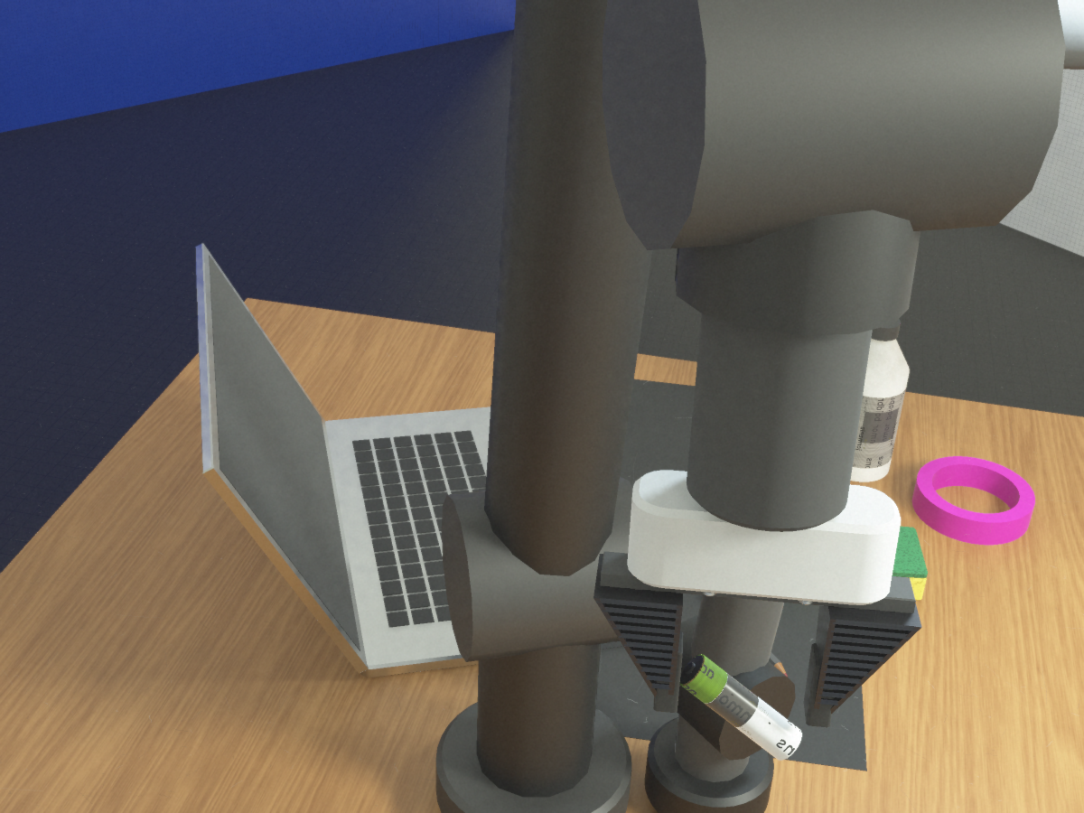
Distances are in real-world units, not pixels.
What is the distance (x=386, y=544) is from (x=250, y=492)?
0.698 ft

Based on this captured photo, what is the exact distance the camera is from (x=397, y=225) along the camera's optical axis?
362.3 centimetres

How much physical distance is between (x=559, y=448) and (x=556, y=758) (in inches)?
9.75

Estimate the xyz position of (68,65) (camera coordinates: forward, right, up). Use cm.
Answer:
(411.2, -140.7, 101.3)

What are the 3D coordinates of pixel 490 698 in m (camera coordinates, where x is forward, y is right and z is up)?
(0.866, -0.032, -0.183)

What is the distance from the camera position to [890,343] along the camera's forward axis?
1219 mm

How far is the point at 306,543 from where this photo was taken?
1.026m

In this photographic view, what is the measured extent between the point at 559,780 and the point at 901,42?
2.020 feet

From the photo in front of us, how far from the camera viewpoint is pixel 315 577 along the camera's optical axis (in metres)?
1.004

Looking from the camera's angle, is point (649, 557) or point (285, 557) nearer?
point (649, 557)

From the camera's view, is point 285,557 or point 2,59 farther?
point 2,59

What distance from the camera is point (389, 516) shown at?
1179 millimetres

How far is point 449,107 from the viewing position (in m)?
4.406

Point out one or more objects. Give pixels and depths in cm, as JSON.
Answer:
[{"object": "battery", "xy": [740, 707], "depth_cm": 51.7}]

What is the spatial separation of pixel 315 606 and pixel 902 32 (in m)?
0.696

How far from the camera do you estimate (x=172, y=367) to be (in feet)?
9.713

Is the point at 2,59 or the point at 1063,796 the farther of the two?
the point at 2,59

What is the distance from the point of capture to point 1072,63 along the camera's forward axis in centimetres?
78.7
